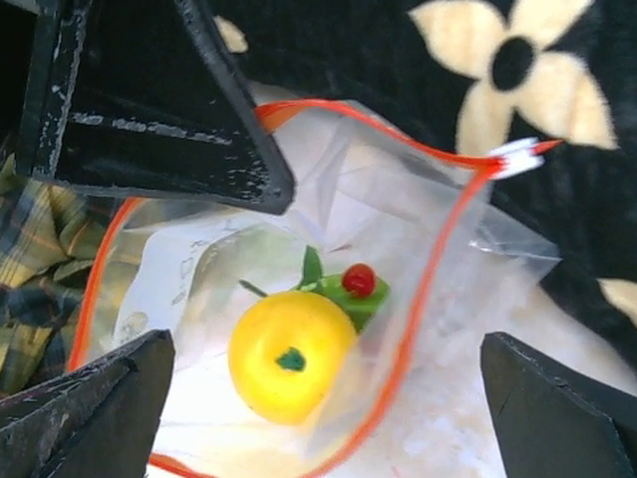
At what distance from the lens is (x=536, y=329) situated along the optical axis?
15.34 inches

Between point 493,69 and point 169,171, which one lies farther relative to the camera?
point 493,69

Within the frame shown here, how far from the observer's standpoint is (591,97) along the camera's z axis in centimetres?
30.6

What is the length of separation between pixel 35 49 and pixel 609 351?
39.6 centimetres

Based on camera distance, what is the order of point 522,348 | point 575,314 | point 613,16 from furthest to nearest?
1. point 575,314
2. point 613,16
3. point 522,348

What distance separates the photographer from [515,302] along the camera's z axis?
1.326 feet

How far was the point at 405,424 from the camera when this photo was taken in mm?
375

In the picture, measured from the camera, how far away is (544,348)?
382mm

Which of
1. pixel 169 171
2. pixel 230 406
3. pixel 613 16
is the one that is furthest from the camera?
pixel 230 406

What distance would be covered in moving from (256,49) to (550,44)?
0.28 m

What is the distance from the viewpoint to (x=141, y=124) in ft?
0.51

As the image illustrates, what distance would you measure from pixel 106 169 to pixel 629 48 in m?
0.29

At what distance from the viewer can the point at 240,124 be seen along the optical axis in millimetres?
164

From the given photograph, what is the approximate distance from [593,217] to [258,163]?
9.23 inches

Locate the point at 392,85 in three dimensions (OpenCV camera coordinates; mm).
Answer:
(58, -118, 409)

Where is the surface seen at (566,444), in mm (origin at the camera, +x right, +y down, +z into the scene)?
(46, 38, 93)

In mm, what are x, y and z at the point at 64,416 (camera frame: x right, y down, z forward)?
(-44, 31, 90)

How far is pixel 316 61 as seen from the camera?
0.46m

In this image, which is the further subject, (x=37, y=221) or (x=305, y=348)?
(x=37, y=221)

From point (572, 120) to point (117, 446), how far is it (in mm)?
305

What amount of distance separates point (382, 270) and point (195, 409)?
0.19m

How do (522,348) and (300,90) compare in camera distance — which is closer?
(522,348)

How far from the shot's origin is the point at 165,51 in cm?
14.4
